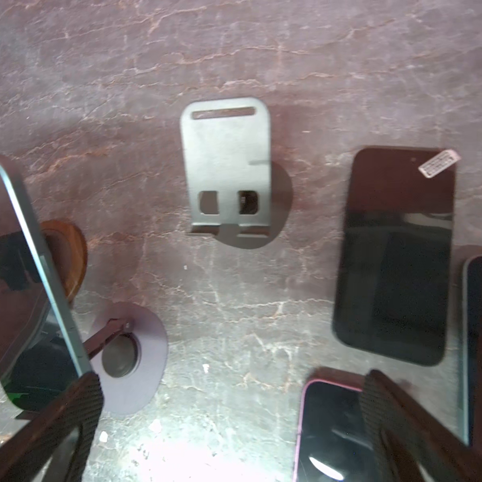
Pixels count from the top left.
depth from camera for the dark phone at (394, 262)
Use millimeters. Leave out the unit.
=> 199
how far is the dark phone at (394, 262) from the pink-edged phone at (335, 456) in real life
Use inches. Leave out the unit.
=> 5.1
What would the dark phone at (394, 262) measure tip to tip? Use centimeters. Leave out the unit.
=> 14.6
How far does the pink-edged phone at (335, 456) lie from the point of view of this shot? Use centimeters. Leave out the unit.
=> 17.8
